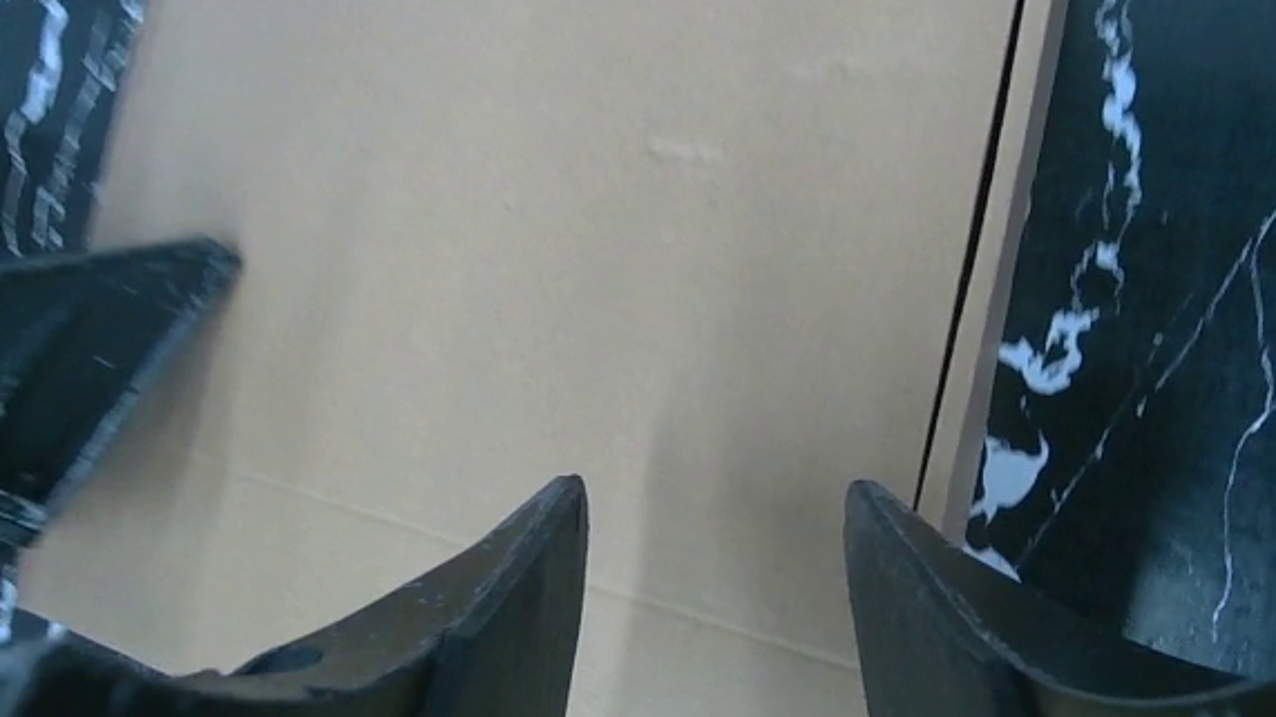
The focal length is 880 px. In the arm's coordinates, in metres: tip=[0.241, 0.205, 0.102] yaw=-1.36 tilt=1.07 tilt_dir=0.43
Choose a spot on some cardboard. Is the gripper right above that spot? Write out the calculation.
Cardboard: pixel (584, 148)
Where the gripper would land: (767, 504)
Error right in the picture ≈ -0.042 m
Error up in the picture ≈ 0.082 m
Picture right, in the arm's axes = (cos(yaw), sin(yaw)) = (cos(-1.36), sin(-1.36)) = (0.209, -0.978)
Picture up, in the arm's axes = (-sin(yaw), cos(yaw)) = (0.978, 0.209)
Move = error right × picture right + error up × picture up = -0.042 × (0.209, -0.978) + 0.082 × (0.978, 0.209) = (0.071, 0.058) m
New position = tip + move = (0.241, 0.205) + (0.071, 0.058) = (0.312, 0.263) m
Distance to move = √(0.071² + 0.058²) = 0.092 m
Lined up (within 0.02 m)? 0.092 ≥ 0.02, so no
